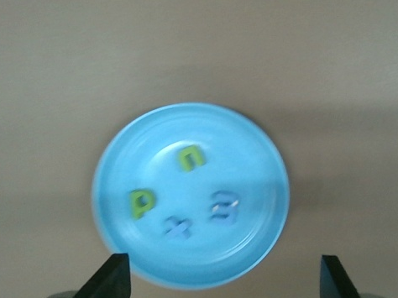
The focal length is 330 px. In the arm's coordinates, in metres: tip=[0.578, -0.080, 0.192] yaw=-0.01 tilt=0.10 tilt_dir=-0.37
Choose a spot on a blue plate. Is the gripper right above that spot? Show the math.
Blue plate: pixel (142, 138)
Where the gripper would land: (219, 185)
Offset right in the picture ≈ -0.079 m
Offset up in the picture ≈ 0.055 m
Picture right, in the arm's axes = (cos(yaw), sin(yaw)) = (cos(-0.01), sin(-0.01)) = (1.000, -0.010)
Picture up, in the arm's axes = (-sin(yaw), cos(yaw)) = (0.010, 1.000)
Move = offset right · picture right + offset up · picture up = -0.079 · (1.000, -0.010) + 0.055 · (0.010, 1.000) = (-0.078, 0.056) m
Goal = tip + move = (0.578, -0.080) + (-0.078, 0.056) = (0.500, -0.024) m
Length of the move = √((-0.078)² + 0.056²) = 0.096 m
Lined up (within 0.02 m)? 0.096 ≥ 0.02, so no
